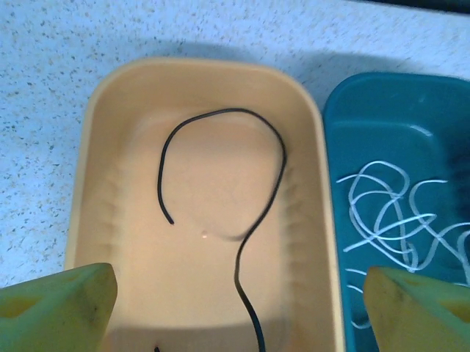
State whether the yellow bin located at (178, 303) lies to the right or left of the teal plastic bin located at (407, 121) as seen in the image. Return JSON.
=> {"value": "left"}
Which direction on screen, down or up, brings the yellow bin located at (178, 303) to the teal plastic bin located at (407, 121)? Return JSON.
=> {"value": "up"}
